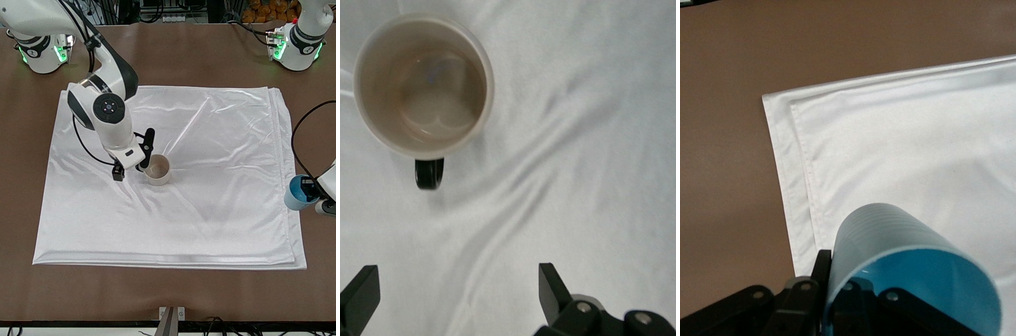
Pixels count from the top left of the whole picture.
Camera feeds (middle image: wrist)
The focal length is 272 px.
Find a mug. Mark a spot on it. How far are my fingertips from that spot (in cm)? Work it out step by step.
Where the fingertips would meet: pixel (459, 267), depth ~ 16.4 cm
Mug: pixel (422, 84), depth ~ 25.1 cm
Ahead = object depth - fingertip depth = 25.1 - 16.4 = 8.7 cm
Right of the fingertips ~ -4.0 cm
Down from the fingertips ~ -13.8 cm
Straight-line distance = sqrt(ahead**2 + right**2 + down**2) = sqrt(8.7**2 + (-4.0)**2 + (-13.8)**2) = 16.8 cm
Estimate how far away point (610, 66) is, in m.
0.251
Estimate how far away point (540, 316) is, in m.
0.303
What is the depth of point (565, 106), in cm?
25.8
